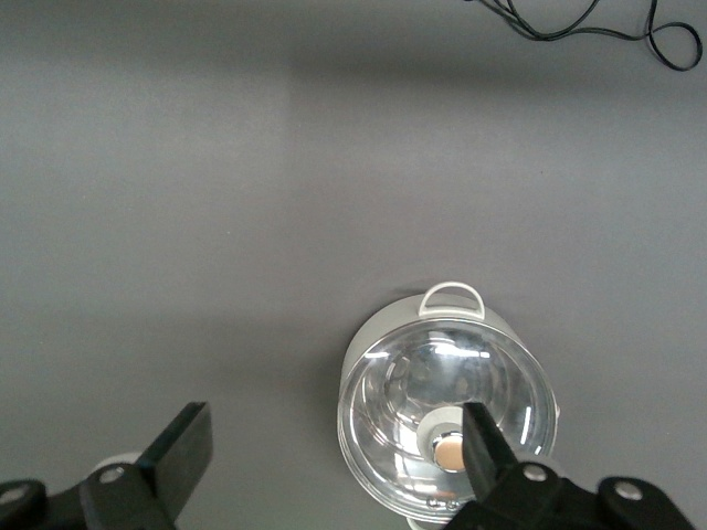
Operator: Which one is deeper in the image, the spot at pixel (295,404) or the spot at pixel (556,485)?
Robot: The spot at pixel (295,404).
Operator: Of the spot at pixel (134,239) and the spot at pixel (554,484), which sits deeper in the scene?
Robot: The spot at pixel (134,239).
Operator: How far into the scene is the spot at pixel (254,480), counting from the camera in cm?
Robot: ~63.4 cm.
Operator: What's the depth to the spot at pixel (402,221) in cm?
Robot: ~57.0 cm.
Operator: I need the actual distance from the spot at pixel (402,221) to the spot at pixel (556,485), not the on-screen one. Give it in cm.
Robot: ~48.3 cm.
Operator: In this picture, how far from the camera is the spot at pixel (53,194) in cm?
Robot: ~58.5 cm.
Operator: I'm wondering how far the spot at pixel (554,484) is from the spot at pixel (134,239). Give it in cm.
Robot: ~61.1 cm.
